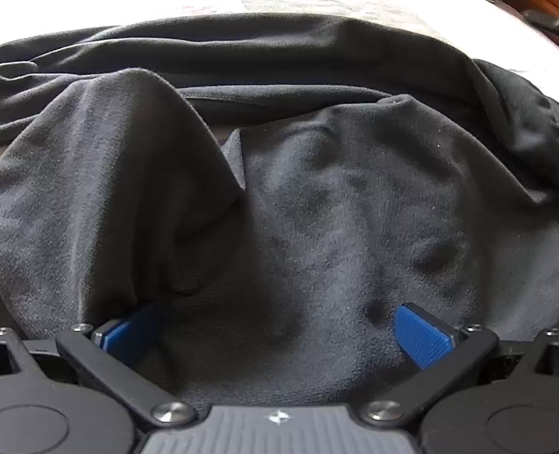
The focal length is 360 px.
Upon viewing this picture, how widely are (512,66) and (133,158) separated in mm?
493

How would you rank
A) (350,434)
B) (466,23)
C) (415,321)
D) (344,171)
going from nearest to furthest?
(350,434) → (415,321) → (344,171) → (466,23)

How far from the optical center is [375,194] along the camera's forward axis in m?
0.19

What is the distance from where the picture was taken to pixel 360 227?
6.92 inches

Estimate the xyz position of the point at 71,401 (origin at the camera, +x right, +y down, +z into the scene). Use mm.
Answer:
(-42, 36, 59)

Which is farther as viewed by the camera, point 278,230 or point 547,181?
point 547,181

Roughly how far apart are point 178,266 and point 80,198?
2.02 inches

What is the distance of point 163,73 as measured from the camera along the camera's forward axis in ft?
0.76

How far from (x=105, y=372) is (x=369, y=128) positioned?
17.9cm

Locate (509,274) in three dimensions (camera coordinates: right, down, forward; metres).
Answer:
(0.139, 0.029, 0.187)

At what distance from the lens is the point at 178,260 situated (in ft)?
0.51

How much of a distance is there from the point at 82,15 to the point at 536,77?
1.900 ft

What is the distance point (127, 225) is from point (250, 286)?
0.06m

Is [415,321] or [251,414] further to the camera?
[415,321]

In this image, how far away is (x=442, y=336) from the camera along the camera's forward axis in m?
0.10

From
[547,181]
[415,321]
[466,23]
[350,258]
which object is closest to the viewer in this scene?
[415,321]

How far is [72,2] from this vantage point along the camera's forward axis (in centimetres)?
31.0

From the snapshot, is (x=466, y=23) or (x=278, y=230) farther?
(x=466, y=23)

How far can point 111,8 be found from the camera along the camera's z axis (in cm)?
30.5

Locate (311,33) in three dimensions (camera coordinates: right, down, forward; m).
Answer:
(0.024, -0.144, 0.243)

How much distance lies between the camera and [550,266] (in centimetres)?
19.2

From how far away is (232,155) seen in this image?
189 millimetres

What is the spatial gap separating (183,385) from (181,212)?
0.07 meters
